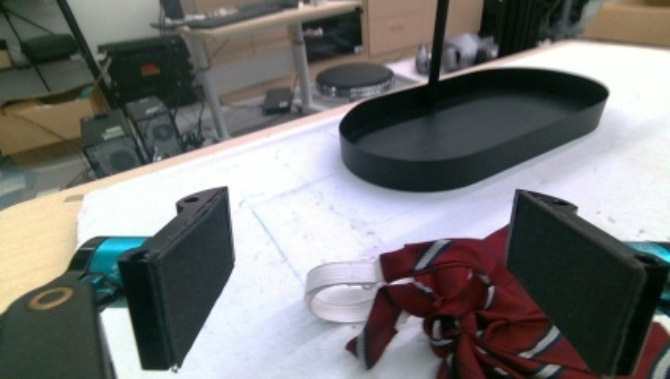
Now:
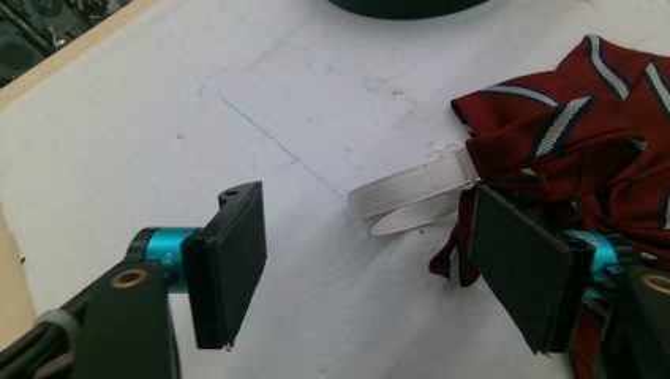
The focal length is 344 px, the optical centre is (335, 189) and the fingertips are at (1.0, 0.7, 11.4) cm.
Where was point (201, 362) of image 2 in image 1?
out of view
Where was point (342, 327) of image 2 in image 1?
out of view
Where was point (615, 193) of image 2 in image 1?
[493, 325]
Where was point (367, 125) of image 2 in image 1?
[343, 249]
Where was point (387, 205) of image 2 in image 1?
[321, 282]
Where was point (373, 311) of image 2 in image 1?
[298, 375]
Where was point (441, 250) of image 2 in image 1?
[358, 335]
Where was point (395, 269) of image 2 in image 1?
[326, 348]
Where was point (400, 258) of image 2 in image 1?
[332, 341]
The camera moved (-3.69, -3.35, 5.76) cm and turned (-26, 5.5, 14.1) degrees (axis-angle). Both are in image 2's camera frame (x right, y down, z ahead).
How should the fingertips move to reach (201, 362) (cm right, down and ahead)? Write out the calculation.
Same point in image 1: out of view, so can't triangulate
Estimated depth ≈ 13.4 cm
Right of the camera = (x - centre x) × depth / focal length = (201 - 335) × 13.4 / 344 = -5.2 cm
Down from the camera = (y - centre y) × depth / focal length = (362 - 189) × 13.4 / 344 = 6.7 cm
From the fingertips = (right, down, depth) - fingertips = (-5.2, 6.7, 13.4) - (1.0, 0.7, 11.4) = (-6.2, 6.0, 2.0) cm
Between the fingers? no
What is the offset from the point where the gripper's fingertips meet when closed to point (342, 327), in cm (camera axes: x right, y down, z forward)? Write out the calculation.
Same point in image 1: out of view, so can't triangulate
Estimated depth ≈ 13.0 cm
Right of the camera = (x - centre x) × depth / focal length = (342 - 335) × 13.0 / 344 = 0.3 cm
Down from the camera = (y - centre y) × depth / focal length = (327 - 189) × 13.0 / 344 = 5.2 cm
From the fingertips = (right, down, depth) - fingertips = (0.3, 5.2, 13.0) - (1.0, 0.7, 11.4) = (-0.7, 4.5, 1.6) cm
Between the fingers? no
